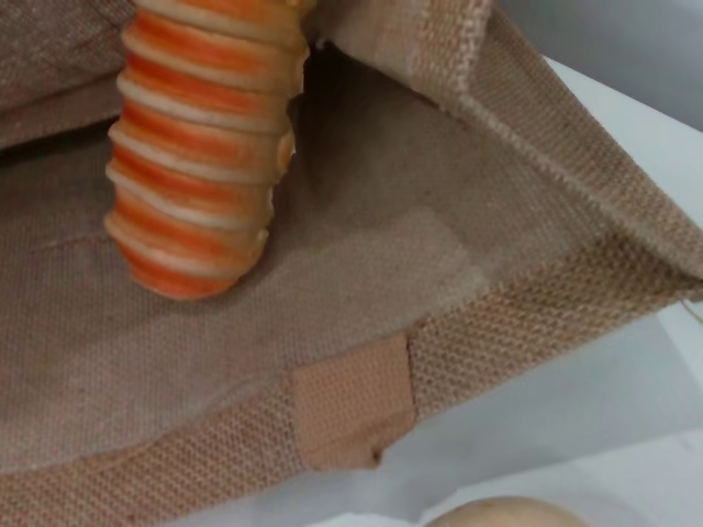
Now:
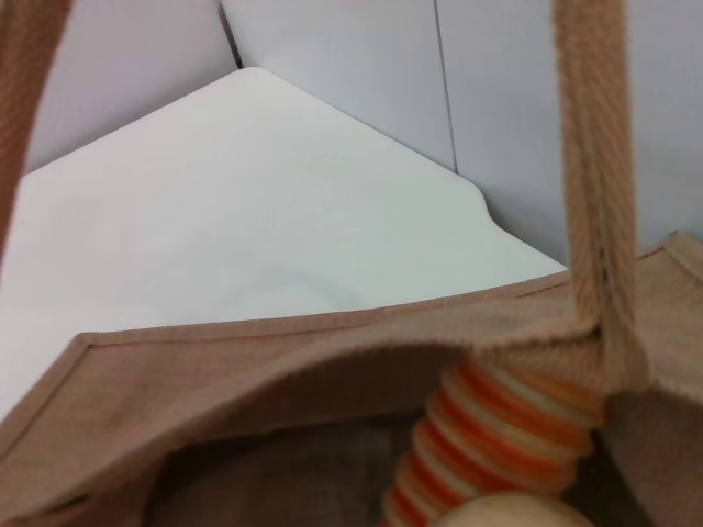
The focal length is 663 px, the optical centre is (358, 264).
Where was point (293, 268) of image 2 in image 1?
out of view
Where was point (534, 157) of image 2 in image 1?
out of view
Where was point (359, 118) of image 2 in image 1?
out of view
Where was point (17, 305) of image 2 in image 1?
out of view
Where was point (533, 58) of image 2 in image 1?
out of view
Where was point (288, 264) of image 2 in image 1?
out of view
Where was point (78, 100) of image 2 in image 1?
out of view
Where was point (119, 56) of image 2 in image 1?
out of view
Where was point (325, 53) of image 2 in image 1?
out of view
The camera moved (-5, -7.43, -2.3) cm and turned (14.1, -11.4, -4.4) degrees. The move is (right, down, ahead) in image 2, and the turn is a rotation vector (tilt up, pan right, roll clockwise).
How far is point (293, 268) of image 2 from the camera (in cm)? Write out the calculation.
In image 1: out of view, so can't triangulate
Depth: about 48.1 cm
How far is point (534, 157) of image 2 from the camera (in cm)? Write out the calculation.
In image 1: out of view, so can't triangulate
Depth: about 43.3 cm
